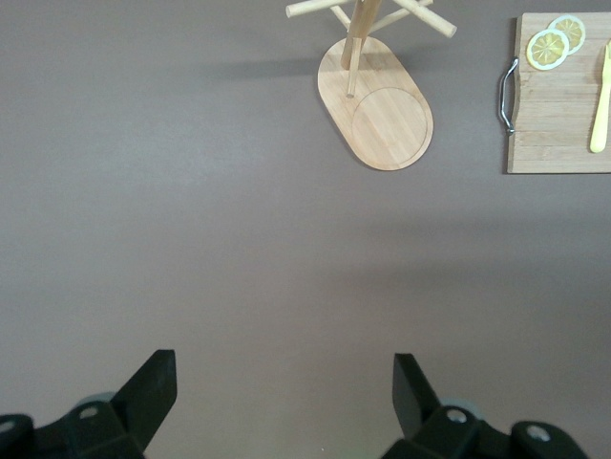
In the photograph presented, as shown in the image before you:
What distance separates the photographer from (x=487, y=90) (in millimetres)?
588

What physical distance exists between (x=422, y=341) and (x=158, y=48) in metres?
0.651

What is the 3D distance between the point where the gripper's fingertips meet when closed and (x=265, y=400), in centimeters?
55.0

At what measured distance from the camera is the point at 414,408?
4.69 inches

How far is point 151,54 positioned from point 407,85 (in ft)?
1.330

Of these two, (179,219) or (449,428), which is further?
(179,219)

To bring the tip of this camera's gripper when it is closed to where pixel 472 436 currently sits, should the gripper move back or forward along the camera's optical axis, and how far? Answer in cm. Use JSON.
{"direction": "back", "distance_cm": 6.7}

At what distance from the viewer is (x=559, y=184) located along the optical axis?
23.97 inches

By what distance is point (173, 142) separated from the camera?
23.49 inches

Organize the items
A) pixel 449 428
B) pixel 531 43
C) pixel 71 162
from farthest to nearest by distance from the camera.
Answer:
1. pixel 71 162
2. pixel 531 43
3. pixel 449 428

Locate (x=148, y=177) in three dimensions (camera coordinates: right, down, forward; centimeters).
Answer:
(-26.2, -9.2, 60.3)

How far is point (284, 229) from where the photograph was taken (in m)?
0.616

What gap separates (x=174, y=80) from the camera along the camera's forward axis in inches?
22.98

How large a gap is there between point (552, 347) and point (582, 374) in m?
0.077

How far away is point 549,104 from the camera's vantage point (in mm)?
575

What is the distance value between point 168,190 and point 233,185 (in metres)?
0.107

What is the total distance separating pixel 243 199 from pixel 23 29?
427 mm

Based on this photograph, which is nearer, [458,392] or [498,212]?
[498,212]

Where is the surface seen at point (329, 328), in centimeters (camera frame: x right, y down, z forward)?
(3.7, 16.4, 64.0)

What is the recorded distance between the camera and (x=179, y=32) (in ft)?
1.885

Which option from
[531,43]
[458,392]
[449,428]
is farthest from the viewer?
[458,392]

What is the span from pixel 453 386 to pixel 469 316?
0.133 metres

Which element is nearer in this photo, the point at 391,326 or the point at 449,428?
the point at 449,428

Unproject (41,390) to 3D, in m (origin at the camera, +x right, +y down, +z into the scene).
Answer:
(-0.474, 0.278, 0.652)

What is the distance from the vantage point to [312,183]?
607 millimetres

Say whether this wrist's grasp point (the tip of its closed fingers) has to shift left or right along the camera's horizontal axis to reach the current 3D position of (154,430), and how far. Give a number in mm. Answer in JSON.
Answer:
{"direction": "left", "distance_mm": 44}

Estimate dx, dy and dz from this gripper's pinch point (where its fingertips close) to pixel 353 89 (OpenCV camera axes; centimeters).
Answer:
(7.1, -25.4, 32.8)
